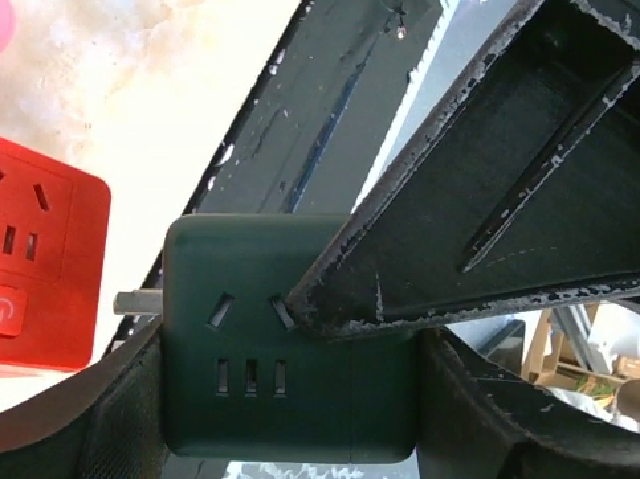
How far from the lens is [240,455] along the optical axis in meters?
0.125

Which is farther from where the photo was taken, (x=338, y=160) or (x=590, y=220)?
(x=338, y=160)

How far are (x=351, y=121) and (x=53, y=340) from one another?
0.276 metres

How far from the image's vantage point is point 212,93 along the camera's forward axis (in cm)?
29.7

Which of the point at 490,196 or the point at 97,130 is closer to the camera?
the point at 490,196

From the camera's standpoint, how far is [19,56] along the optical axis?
8.62 inches

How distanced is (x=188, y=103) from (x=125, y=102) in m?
0.037

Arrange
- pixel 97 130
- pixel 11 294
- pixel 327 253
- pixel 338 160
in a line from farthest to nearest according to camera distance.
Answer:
pixel 338 160, pixel 97 130, pixel 11 294, pixel 327 253

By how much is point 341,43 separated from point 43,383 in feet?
0.863

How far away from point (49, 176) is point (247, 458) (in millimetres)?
95

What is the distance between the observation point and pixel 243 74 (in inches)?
12.27

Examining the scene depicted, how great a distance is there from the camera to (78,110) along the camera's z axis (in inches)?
9.53

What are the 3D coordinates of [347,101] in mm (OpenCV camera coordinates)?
(18, -91, 380)

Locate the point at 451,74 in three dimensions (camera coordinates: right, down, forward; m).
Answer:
(0.108, -0.137, 0.482)

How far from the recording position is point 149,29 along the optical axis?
10.31 inches

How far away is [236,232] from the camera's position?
126 millimetres

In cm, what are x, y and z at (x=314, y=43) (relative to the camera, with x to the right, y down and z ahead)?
(-0.4, -11.9, 35.0)

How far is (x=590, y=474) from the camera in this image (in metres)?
0.062

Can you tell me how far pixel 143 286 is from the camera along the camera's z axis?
284 millimetres

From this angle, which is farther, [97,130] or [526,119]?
[97,130]

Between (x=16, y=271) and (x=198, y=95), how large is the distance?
0.168 m

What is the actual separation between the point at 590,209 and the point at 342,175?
0.912 feet

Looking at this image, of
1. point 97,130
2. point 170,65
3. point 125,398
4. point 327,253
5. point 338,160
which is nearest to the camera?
point 125,398
